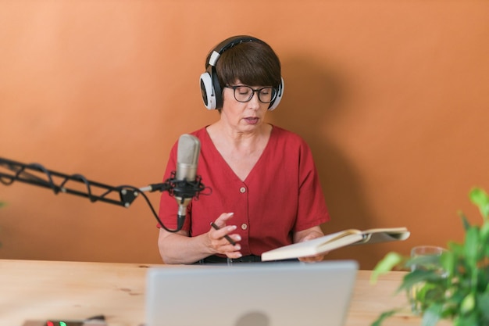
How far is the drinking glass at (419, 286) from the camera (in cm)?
119.8
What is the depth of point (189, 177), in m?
1.174
